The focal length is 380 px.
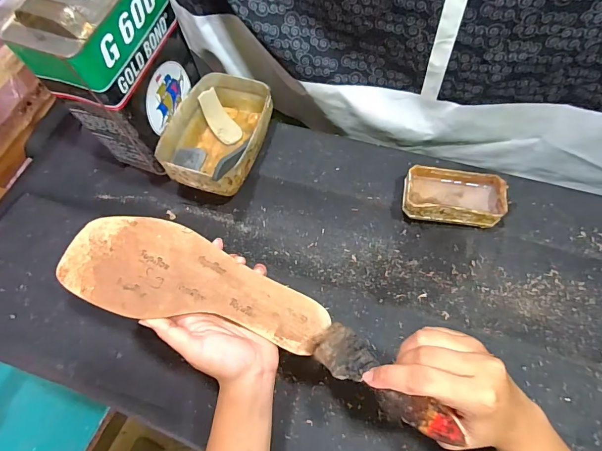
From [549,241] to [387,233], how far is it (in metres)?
0.207

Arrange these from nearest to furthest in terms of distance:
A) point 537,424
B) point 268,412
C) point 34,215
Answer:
point 537,424 < point 268,412 < point 34,215

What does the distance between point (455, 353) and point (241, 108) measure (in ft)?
1.648

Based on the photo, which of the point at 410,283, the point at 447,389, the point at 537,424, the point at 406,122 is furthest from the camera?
the point at 406,122

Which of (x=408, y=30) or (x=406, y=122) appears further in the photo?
(x=406, y=122)

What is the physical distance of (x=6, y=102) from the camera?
30.53 inches

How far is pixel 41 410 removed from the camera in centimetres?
69.0

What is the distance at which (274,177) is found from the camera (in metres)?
0.572

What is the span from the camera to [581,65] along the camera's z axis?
1.876 ft

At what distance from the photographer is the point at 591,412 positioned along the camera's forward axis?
1.340 ft

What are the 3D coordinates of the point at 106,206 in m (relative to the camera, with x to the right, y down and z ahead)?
(-0.311, -0.030, 0.600)

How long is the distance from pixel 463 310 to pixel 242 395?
305 mm

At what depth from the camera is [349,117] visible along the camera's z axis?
766mm

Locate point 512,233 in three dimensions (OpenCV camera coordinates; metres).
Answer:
(0.285, 0.011, 0.505)

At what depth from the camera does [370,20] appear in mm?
585

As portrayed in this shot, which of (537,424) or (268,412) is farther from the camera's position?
(268,412)

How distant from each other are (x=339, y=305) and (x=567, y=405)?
0.884 ft

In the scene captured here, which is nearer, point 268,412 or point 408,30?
point 268,412

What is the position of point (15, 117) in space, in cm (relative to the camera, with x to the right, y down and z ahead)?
(-48.7, -18.5, 64.1)

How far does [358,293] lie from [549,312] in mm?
246

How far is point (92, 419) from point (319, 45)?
79.1 centimetres

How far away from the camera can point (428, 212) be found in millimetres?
495

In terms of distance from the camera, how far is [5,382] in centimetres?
70.8
